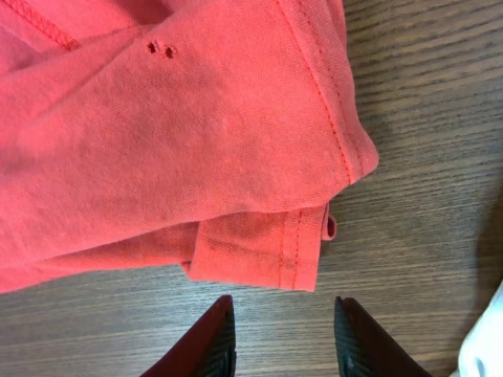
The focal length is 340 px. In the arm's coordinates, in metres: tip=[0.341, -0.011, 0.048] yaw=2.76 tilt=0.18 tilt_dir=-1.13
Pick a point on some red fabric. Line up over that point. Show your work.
Red fabric: pixel (166, 142)
Spot straight below the gripper: (305, 249)
Error right in the picture ≈ -0.052 m
Error up in the picture ≈ 0.039 m
Picture right, in the arm's axes = (cos(yaw), sin(yaw)) = (cos(2.76), sin(2.76)) = (-0.928, 0.372)
Picture up, in the arm's axes = (-sin(yaw), cos(yaw)) = (-0.372, -0.928)
Move = error right × picture right + error up × picture up = -0.052 × (-0.928, 0.372) + 0.039 × (-0.372, -0.928) = (0.034, -0.056) m
Goal = tip + move = (0.341, -0.011) + (0.034, -0.056) = (0.375, -0.067) m
Length of the move = √(0.034² + (-0.056)²) = 0.066 m
Lined up before the move (within 0.02 m)? 0.066 ≥ 0.02, so no
